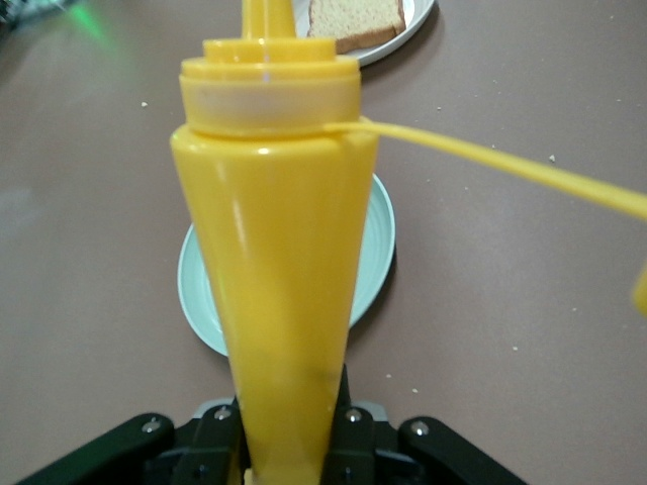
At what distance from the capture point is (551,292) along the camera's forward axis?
26.4cm

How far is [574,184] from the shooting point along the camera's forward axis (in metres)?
0.285

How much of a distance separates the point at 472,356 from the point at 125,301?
1.074 ft

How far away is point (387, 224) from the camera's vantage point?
306mm

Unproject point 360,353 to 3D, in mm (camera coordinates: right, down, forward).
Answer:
(25, 81, 290)

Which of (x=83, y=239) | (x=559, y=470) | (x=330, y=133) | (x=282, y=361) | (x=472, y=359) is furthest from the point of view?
(x=83, y=239)

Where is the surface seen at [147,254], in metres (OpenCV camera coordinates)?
(-0.189, 0.010, 0.412)

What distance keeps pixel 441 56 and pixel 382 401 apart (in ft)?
1.104

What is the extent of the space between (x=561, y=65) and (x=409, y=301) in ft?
0.834

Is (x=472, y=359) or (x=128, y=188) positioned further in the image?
(x=128, y=188)

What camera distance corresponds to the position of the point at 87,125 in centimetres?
57.1

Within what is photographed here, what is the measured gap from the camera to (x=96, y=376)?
36.3 cm

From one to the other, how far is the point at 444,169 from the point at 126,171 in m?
0.385

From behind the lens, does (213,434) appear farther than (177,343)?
No

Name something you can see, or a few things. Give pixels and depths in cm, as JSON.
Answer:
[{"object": "yellow bottle", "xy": [272, 274], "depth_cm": 8.3}]

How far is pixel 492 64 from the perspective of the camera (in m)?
0.370

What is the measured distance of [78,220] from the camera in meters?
0.478

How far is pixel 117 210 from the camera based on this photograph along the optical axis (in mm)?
460
